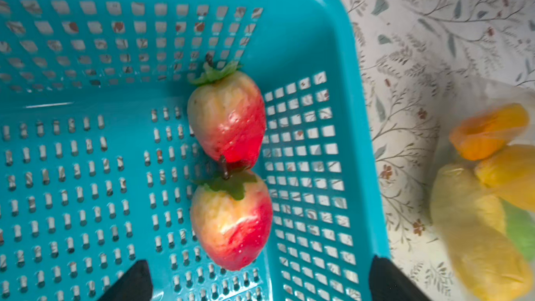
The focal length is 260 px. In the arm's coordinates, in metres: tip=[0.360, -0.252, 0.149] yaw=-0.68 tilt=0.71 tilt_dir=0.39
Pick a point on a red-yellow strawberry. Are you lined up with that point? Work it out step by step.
Red-yellow strawberry: at (230, 208)
Where the gripper would land, going straight down: (208, 226)
Error right in the image ~ 0.014 m
Error up in the image ~ 0.010 m
Image right, in the arm's axes = (cos(yaw), sin(yaw)) = (cos(-0.68), sin(-0.68)) = (0.778, -0.629)
Image up, in the arm's axes = (-sin(yaw), cos(yaw)) = (0.629, 0.778)
Move = error right * image right + error up * image up = 0.014 * (0.778, -0.629) + 0.010 * (0.629, 0.778) = (0.017, -0.001) m
Goal = tip + move = (0.360, -0.252) + (0.017, -0.001) = (0.377, -0.253) m
Distance to move = sqrt(0.017**2 + (-0.001)**2) = 0.017 m
Lined up (within 0.02 m)? 0.017 < 0.02, so yes
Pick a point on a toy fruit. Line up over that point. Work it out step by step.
Toy fruit: at (481, 135)
Where the gripper would land, going straight down: (208, 226)
Error right in the image ~ 0.260 m
Error up in the image ~ 0.061 m
Image right, in the arm's axes = (cos(yaw), sin(yaw)) = (cos(-0.68), sin(-0.68)) = (0.778, -0.629)
Image up, in the arm's axes = (-sin(yaw), cos(yaw)) = (0.629, 0.778)
Move = error right * image right + error up * image up = 0.260 * (0.778, -0.629) + 0.061 * (0.629, 0.778) = (0.241, -0.116) m
Goal = tip + move = (0.360, -0.252) + (0.241, -0.116) = (0.601, -0.368) m
Distance to move = sqrt(0.241**2 + (-0.116)**2) = 0.267 m
Lined up already (within 0.02 m)? 0.267 >= 0.02, so no
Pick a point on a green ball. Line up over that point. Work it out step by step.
Green ball: at (523, 229)
Where the gripper would land, going straight down: (208, 226)
Error right in the image ~ 0.275 m
Error up in the image ~ -0.020 m
Image right, in the arm's axes = (cos(yaw), sin(yaw)) = (cos(-0.68), sin(-0.68)) = (0.778, -0.629)
Image up, in the arm's axes = (-sin(yaw), cos(yaw)) = (0.629, 0.778)
Move = error right * image right + error up * image up = 0.275 * (0.778, -0.629) + (-0.020) * (0.629, 0.778) = (0.201, -0.189) m
Goal = tip + move = (0.360, -0.252) + (0.201, -0.189) = (0.561, -0.441) m
Distance to move = sqrt(0.201**2 + (-0.189)**2) = 0.276 m
Lined up already (within 0.02 m)? 0.276 >= 0.02, so no
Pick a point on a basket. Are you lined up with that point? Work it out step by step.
Basket: at (50, 39)
Where the gripper would land, going straight down: (208, 226)
Error right in the image ~ -0.086 m
Error up in the image ~ 0.095 m
Image right, in the arm's axes = (cos(yaw), sin(yaw)) = (cos(-0.68), sin(-0.68)) = (0.778, -0.629)
Image up, in the arm's axes = (-sin(yaw), cos(yaw)) = (0.629, 0.778)
Move = error right * image right + error up * image up = -0.086 * (0.778, -0.629) + 0.095 * (0.629, 0.778) = (-0.007, 0.128) m
Goal = tip + move = (0.360, -0.252) + (-0.007, 0.128) = (0.353, -0.124) m
Distance to move = sqrt((-0.007)**2 + 0.128**2) = 0.128 m
Lined up (within 0.02 m)? 0.128 >= 0.02, so no
